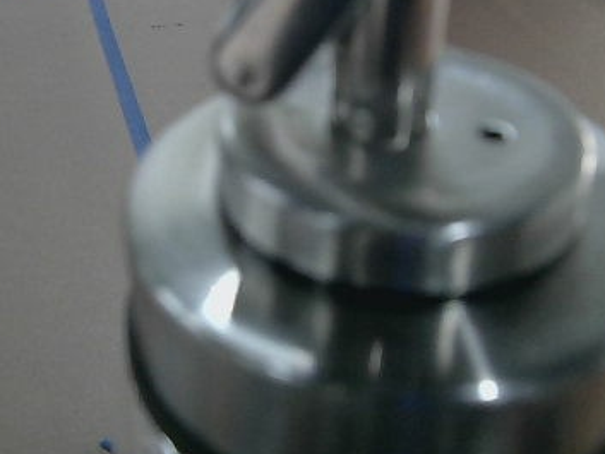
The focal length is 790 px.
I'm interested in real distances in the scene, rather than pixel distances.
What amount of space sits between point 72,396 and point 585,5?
18.96 inches

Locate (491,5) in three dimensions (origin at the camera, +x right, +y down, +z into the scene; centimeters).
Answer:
(13.9, -16.3, 58.2)

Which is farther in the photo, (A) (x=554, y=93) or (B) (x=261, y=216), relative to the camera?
(A) (x=554, y=93)

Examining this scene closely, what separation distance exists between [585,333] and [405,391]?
38mm

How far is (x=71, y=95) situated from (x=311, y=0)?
0.358m

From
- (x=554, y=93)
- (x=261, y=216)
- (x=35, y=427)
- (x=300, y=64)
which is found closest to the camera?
(x=300, y=64)

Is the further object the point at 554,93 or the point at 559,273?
the point at 554,93

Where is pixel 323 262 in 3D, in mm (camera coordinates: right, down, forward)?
(4, 6, 138)

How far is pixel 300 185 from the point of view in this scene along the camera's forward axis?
0.140 meters

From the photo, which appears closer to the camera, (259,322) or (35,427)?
(259,322)

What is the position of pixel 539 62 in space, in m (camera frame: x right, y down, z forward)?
(0.154, -0.108, 0.519)

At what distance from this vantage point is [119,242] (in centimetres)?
35.6

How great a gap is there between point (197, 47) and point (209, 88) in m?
0.051

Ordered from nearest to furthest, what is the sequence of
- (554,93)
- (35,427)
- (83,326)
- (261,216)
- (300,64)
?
(300,64) < (261,216) < (35,427) < (83,326) < (554,93)

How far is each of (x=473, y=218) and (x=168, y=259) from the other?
2.21 inches

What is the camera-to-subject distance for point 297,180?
0.140 metres

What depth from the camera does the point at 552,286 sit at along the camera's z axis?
147 mm

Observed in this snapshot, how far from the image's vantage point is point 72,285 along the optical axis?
33.3 centimetres

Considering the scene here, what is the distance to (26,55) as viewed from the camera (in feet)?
1.560

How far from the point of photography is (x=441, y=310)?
139 mm

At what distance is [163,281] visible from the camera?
14.6 centimetres

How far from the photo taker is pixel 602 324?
0.149 m

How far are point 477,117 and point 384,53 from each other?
0.102ft
